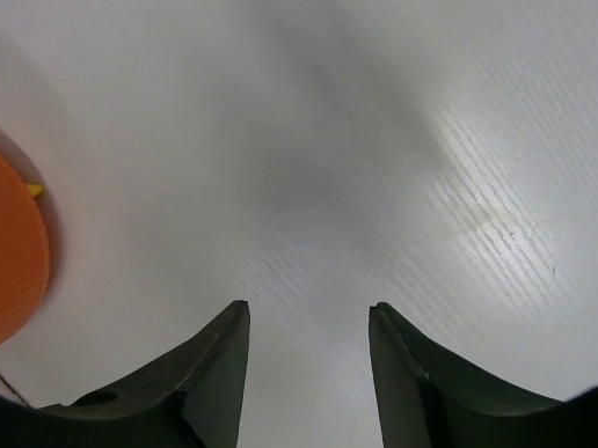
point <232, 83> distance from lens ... 10 inches.
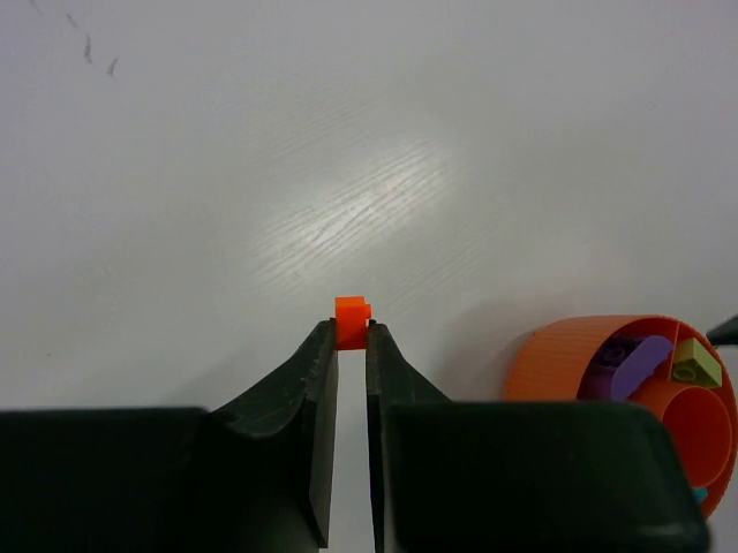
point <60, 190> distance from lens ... 11 inches.
